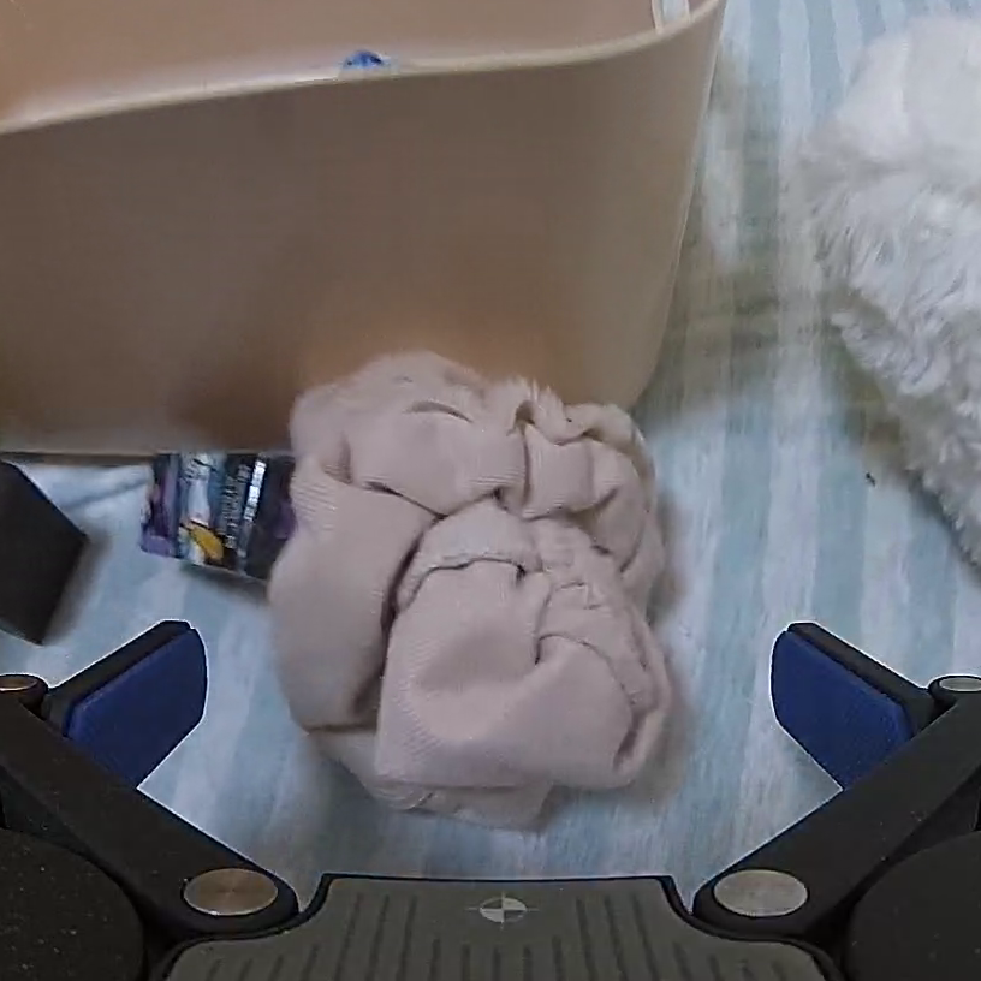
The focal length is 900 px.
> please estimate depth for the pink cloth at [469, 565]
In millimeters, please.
147mm
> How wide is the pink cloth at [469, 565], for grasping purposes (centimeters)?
7.0cm
